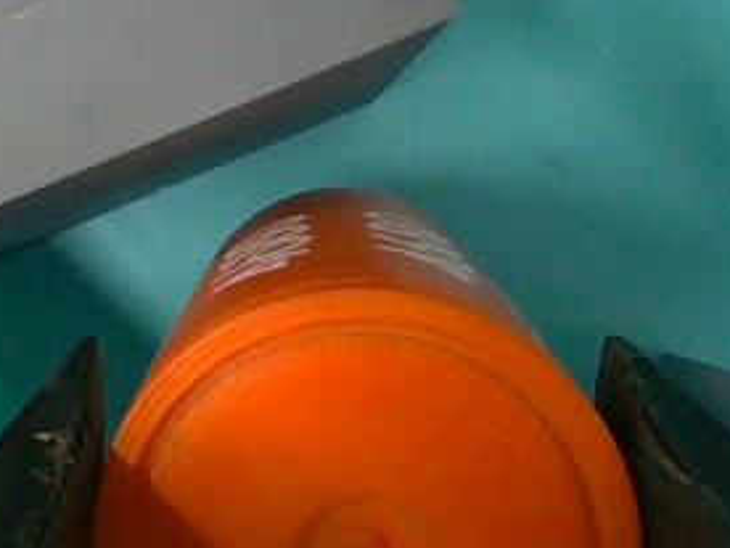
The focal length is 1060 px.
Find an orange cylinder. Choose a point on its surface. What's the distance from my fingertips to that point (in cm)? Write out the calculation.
Where the fingertips would meet: at (320, 374), depth ≈ 10.0 cm
Orange cylinder: at (368, 533), depth ≈ 8.3 cm
Ahead = object depth − fingertip depth = 8.3 − 10.0 = -1.7 cm
Right of the fingertips ≈ 0.3 cm
Down from the fingertips ≈ 0.9 cm
Total distance = √(ahead² + right² + down²) = √((-1.7)² + 0.3² + 0.9²) = 1.9 cm
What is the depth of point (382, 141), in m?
0.201
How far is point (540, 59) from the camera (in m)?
0.202
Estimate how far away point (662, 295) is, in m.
0.197
